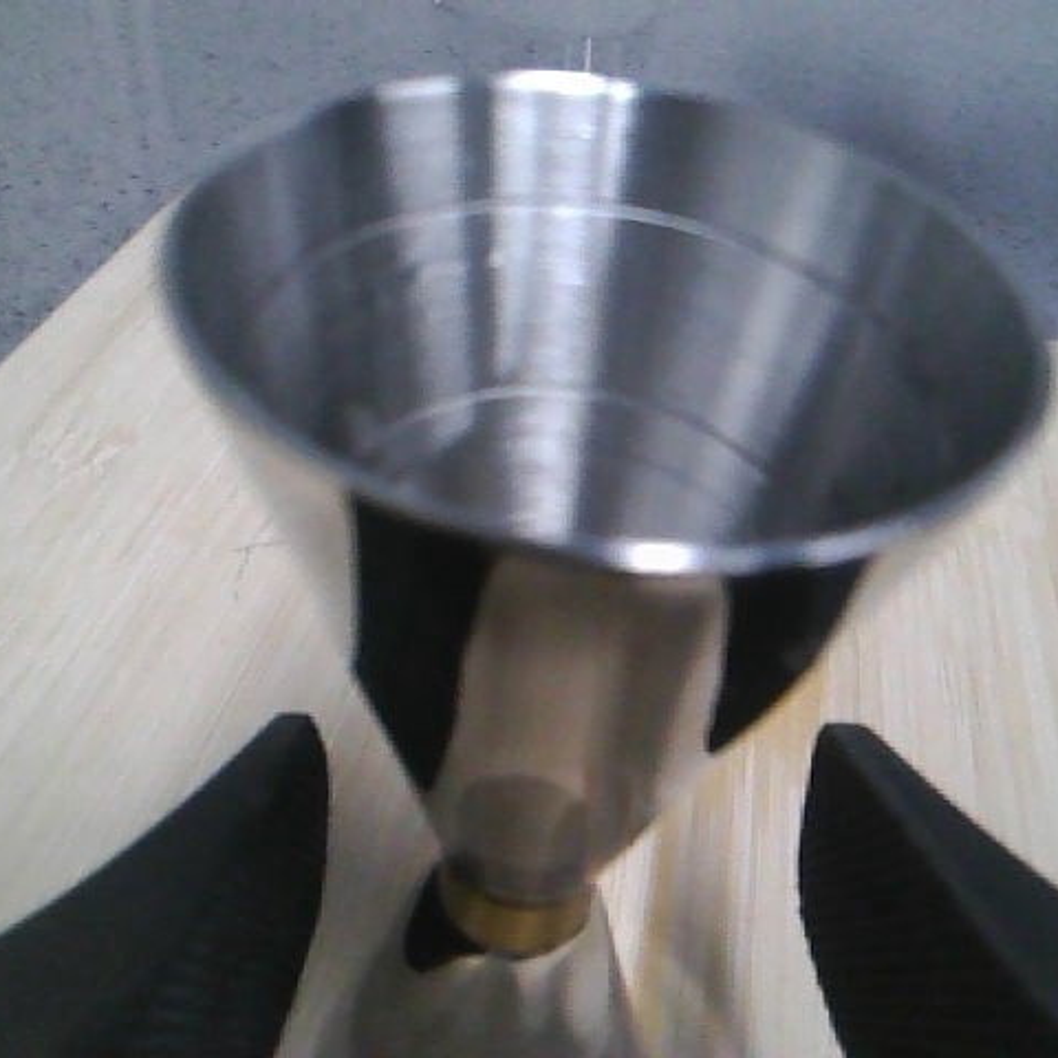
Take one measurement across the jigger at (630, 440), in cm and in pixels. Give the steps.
Physical size ≈ 4.3 cm
Endpoints: (313, 587), (1000, 271)
Size in pixels = sqrt((1000 - 313)^2 + (587 - 271)^2) = 756 px
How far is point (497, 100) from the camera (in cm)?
7.3
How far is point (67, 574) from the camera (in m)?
0.18
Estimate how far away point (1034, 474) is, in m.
0.24
